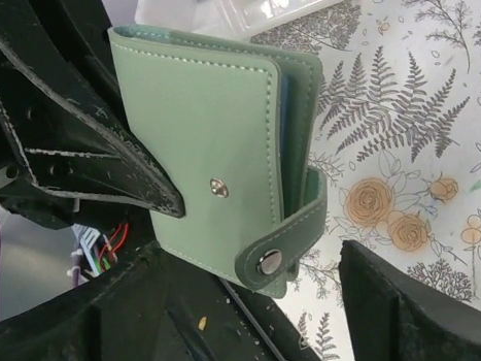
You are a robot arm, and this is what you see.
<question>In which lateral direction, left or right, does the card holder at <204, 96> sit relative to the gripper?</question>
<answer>Left</answer>
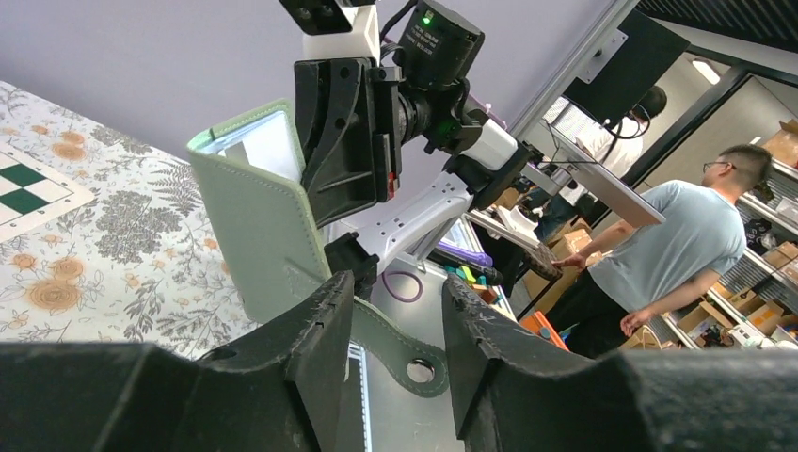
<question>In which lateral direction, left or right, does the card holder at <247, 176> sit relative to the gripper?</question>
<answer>Left</answer>
